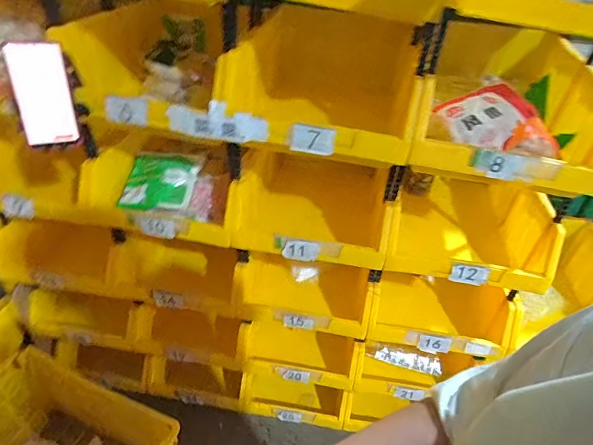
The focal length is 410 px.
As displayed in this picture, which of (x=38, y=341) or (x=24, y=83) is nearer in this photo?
(x=24, y=83)

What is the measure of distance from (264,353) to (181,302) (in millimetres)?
376

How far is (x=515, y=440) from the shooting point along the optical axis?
22.5 centimetres

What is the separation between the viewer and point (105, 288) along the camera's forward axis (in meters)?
1.11

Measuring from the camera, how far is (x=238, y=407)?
1.37m

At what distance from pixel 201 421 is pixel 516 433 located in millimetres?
1359

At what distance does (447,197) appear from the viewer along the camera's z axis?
1.14 meters

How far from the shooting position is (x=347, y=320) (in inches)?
41.62

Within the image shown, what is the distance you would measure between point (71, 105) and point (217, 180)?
403mm

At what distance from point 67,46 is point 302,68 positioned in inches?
21.68

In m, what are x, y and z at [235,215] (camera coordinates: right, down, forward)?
(-0.137, -0.014, 0.915)

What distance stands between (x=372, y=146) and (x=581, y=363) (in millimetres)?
520

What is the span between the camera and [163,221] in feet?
3.02

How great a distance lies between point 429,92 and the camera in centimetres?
72.2

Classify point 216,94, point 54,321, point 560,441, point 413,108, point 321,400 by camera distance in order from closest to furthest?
point 560,441 < point 413,108 < point 216,94 < point 54,321 < point 321,400

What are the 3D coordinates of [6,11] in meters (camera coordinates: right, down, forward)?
(-0.618, -0.448, 0.880)

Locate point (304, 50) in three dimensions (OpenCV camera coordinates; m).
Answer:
(0.020, -0.420, 1.010)

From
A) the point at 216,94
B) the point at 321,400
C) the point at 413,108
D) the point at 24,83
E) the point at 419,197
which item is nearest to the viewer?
the point at 24,83

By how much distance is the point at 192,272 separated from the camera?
1246 mm

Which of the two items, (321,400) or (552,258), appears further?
(321,400)

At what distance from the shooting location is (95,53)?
0.93 meters

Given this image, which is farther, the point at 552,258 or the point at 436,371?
the point at 436,371

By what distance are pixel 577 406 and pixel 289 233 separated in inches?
35.08
